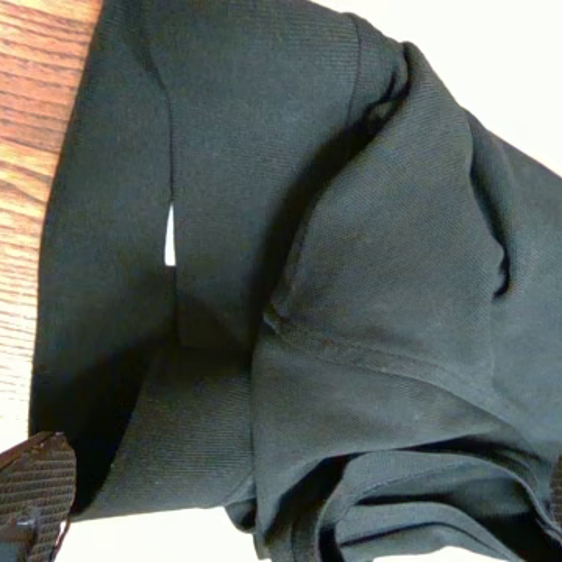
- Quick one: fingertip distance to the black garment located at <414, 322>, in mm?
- 76 mm
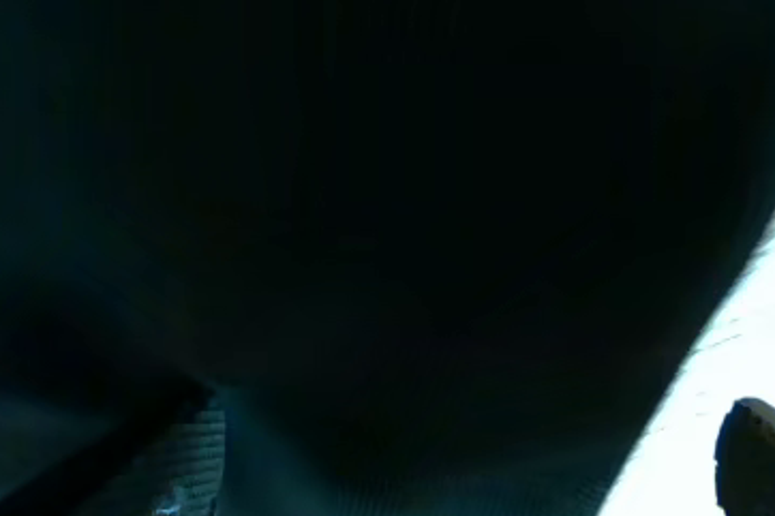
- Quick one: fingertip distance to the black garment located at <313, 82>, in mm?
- 55 mm
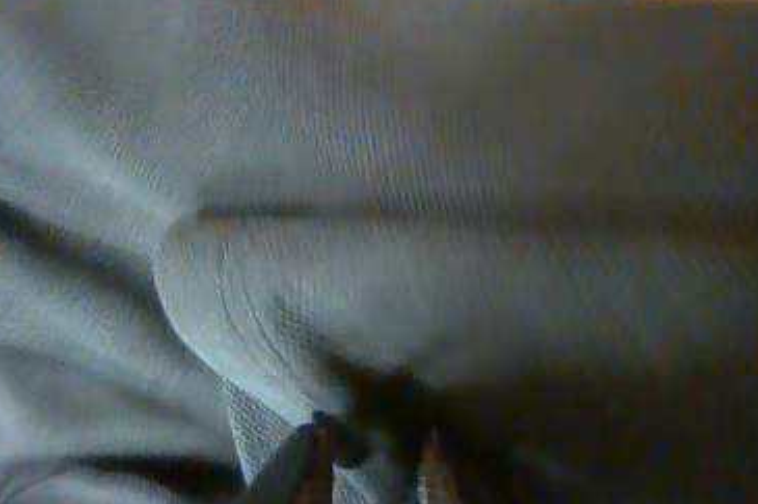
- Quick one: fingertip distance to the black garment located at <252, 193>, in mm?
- 44 mm
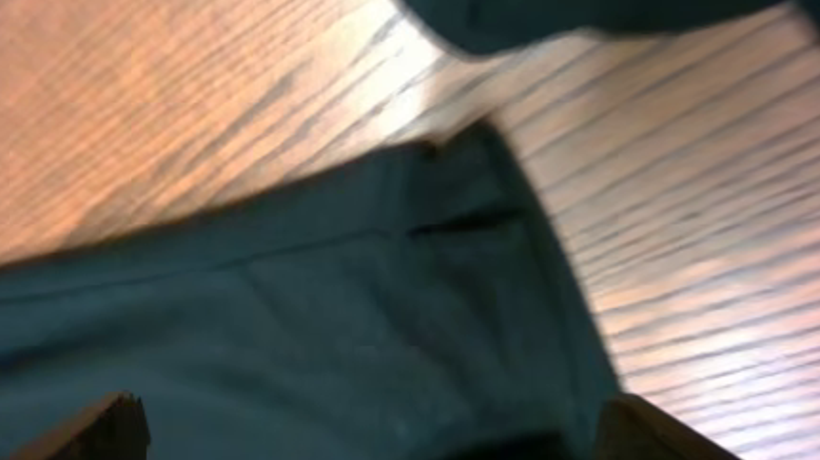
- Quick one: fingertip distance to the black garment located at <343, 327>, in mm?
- 152 mm
